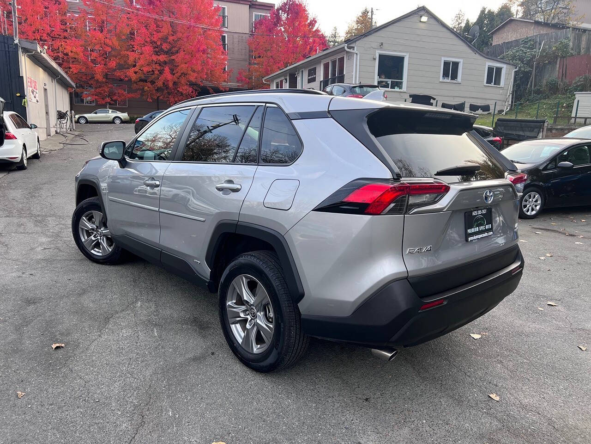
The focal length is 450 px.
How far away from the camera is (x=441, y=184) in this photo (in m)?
2.54

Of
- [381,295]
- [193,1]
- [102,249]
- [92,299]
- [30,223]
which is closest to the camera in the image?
[381,295]

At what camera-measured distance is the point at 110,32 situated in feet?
113

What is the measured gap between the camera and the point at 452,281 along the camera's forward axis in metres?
2.63

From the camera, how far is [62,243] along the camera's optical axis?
608 centimetres

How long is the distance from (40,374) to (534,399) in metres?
3.28

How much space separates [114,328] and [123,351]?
430 millimetres

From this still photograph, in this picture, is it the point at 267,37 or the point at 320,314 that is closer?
the point at 320,314

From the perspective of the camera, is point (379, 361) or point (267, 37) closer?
point (379, 361)

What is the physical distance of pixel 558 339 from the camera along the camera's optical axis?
3789 mm

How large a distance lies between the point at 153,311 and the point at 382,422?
2.33 m

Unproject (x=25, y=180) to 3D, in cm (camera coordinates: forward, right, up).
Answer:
(1107, -670, 104)

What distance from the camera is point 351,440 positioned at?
8.17 feet

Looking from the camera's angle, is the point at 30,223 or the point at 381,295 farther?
the point at 30,223

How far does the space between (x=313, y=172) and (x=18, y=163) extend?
484 inches

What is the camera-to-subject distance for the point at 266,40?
38781mm

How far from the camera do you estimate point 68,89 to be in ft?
104

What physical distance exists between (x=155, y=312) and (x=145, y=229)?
77 centimetres

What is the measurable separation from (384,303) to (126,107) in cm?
4196

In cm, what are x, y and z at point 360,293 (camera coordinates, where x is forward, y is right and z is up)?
(247, 36, -40)

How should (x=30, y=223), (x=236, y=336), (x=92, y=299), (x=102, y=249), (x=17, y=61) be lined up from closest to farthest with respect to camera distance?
(x=236, y=336) → (x=92, y=299) → (x=102, y=249) → (x=30, y=223) → (x=17, y=61)

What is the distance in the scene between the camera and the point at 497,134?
1518 cm

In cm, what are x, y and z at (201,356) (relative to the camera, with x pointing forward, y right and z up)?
(331, -70, -100)
